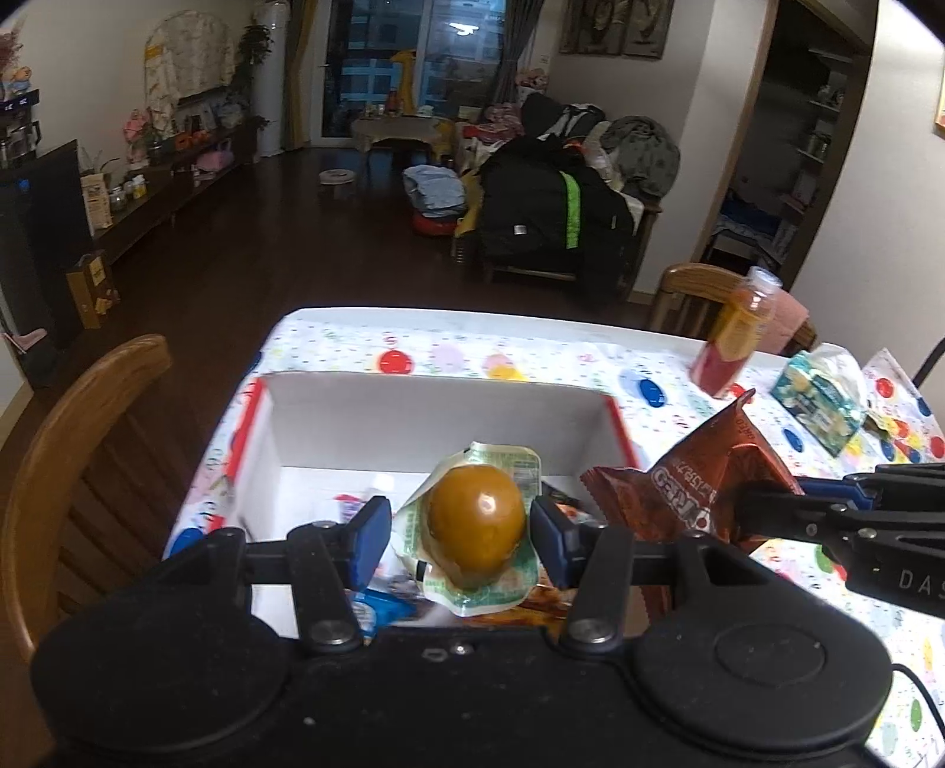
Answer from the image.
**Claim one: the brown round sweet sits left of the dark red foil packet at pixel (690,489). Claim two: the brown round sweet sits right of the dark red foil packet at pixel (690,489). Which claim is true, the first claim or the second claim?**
The first claim

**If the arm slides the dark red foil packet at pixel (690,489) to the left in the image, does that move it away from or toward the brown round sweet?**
Toward

